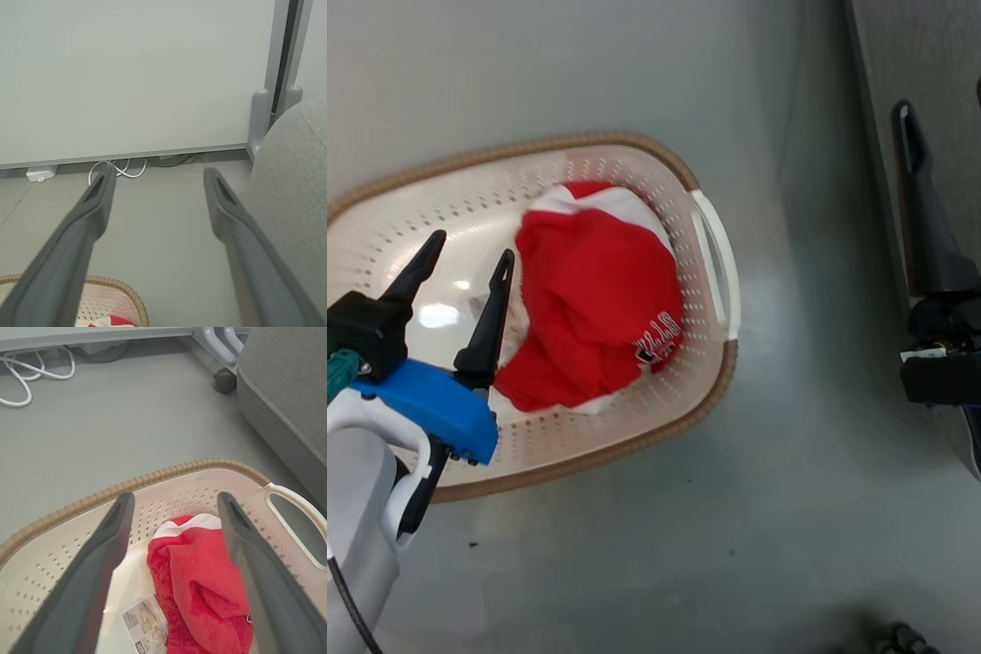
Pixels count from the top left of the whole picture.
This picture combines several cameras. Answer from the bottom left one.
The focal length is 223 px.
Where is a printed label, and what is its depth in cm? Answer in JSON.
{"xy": [145, 622], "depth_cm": 27.5}
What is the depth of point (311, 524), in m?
0.426
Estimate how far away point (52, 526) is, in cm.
18.0
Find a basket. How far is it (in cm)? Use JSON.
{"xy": [42, 572], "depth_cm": 21.0}
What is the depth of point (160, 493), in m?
0.246
